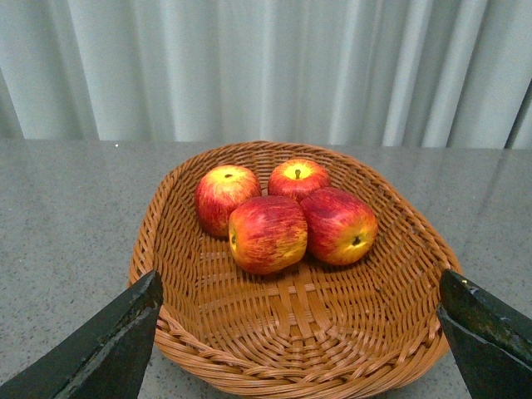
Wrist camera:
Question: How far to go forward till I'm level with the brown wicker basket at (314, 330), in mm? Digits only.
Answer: 92

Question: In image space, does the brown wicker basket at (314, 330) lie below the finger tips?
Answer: yes

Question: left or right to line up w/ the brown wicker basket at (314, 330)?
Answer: right

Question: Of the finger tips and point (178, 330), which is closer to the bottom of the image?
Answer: point (178, 330)

